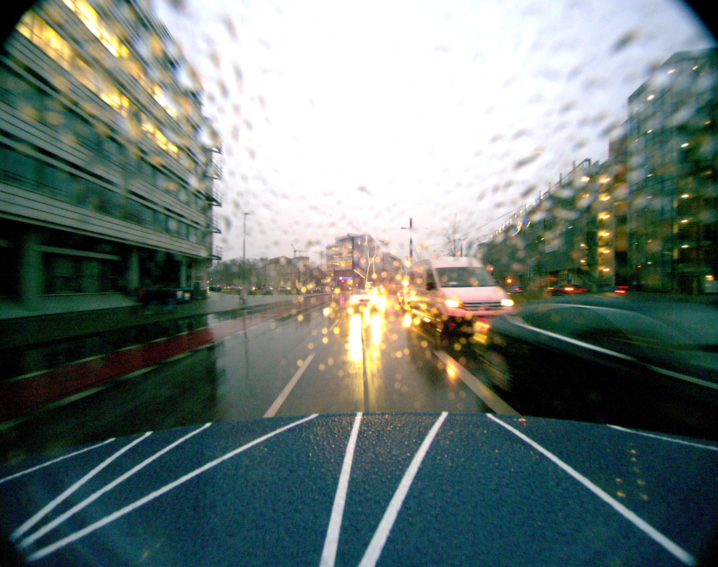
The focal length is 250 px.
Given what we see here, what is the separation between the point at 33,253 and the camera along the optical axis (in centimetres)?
1151

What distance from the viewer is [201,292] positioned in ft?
96.2

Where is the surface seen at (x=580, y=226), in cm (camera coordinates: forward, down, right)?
(4566, -1088, 3982)

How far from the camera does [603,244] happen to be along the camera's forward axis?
142ft

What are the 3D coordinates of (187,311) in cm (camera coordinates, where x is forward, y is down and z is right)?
(1716, 167, -1177)

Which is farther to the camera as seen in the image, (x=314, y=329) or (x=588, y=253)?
(x=588, y=253)

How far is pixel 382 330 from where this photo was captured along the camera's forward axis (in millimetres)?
9155

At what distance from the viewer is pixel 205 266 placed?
29.6 m

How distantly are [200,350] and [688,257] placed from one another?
53.5 meters

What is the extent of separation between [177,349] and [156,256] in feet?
70.9

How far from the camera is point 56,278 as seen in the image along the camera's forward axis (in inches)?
517

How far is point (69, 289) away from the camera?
1400 cm

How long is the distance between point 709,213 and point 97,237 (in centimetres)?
5853

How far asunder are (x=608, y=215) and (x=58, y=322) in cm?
6657

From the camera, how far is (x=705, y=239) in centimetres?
2986

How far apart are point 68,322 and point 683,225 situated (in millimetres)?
60109

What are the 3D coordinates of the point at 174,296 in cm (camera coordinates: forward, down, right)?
(1434, 61, -1055)

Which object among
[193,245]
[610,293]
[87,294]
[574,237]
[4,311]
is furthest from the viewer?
[574,237]

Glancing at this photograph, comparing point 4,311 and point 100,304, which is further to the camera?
point 100,304

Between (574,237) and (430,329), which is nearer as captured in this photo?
(430,329)

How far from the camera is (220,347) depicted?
7322 mm

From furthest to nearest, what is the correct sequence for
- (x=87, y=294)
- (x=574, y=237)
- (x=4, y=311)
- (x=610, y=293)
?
1. (x=574, y=237)
2. (x=610, y=293)
3. (x=87, y=294)
4. (x=4, y=311)

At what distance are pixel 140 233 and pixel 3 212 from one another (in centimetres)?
738
